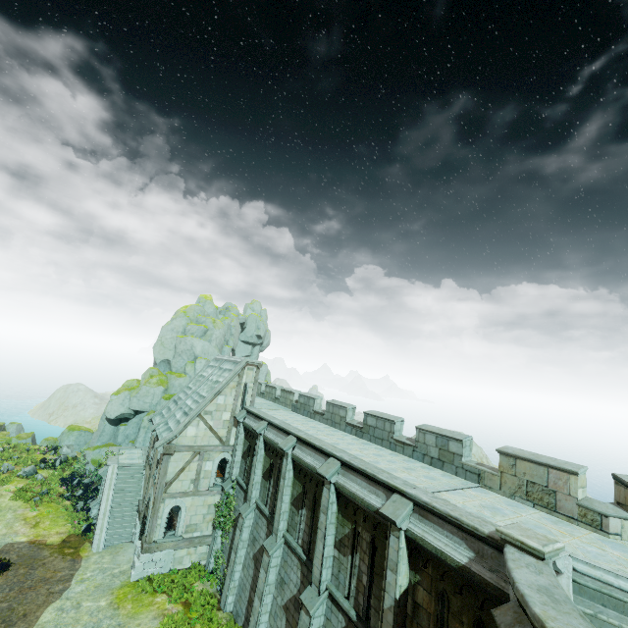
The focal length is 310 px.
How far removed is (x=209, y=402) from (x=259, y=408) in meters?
3.55

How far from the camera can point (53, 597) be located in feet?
54.1

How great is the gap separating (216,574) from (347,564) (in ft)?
42.5

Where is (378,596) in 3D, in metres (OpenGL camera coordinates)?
(2.01, -8.80, -9.80)

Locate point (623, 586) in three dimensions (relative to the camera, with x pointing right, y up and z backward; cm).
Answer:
(616, -542, -625)

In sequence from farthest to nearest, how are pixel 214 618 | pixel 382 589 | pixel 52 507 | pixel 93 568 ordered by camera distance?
pixel 52 507, pixel 93 568, pixel 214 618, pixel 382 589

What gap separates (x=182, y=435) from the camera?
2038 centimetres

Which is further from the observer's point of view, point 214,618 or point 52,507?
point 52,507

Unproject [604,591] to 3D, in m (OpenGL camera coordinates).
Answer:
(5.73, -5.46, -6.18)

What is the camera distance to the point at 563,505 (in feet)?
30.2

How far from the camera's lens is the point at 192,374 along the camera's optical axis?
35.0 meters

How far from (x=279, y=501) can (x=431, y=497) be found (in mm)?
8783

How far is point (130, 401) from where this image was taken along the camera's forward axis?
32.4 metres

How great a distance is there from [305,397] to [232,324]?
26480 mm

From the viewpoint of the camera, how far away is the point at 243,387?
2272 cm

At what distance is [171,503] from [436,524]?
58.0ft

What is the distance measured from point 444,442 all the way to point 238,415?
548 inches

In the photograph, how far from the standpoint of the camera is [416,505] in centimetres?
923

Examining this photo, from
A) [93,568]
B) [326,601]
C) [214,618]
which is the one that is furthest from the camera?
[93,568]

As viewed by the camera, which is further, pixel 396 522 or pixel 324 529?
pixel 324 529

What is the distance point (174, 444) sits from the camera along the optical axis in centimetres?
1984

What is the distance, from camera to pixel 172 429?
21.2 m

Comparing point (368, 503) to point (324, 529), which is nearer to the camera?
point (368, 503)
